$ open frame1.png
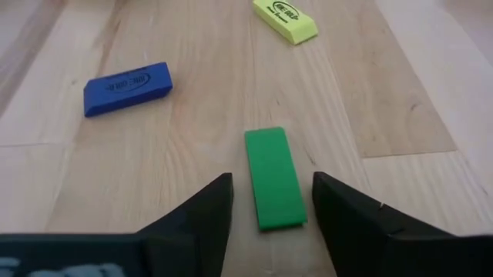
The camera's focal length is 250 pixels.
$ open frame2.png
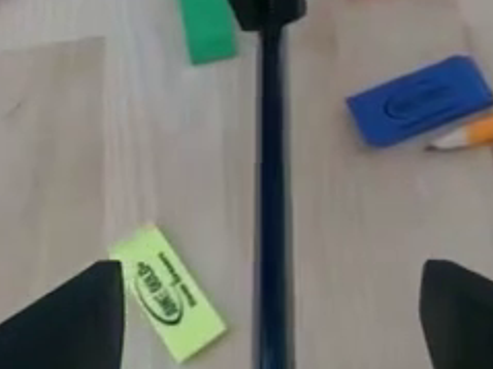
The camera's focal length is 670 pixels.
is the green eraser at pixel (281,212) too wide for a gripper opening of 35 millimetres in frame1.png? No.
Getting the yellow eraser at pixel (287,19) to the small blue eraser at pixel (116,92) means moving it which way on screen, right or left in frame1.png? left
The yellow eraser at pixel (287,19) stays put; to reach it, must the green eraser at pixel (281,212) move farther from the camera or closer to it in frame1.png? farther
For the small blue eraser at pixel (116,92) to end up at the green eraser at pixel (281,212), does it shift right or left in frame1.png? right
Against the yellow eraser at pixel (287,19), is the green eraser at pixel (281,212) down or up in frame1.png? down
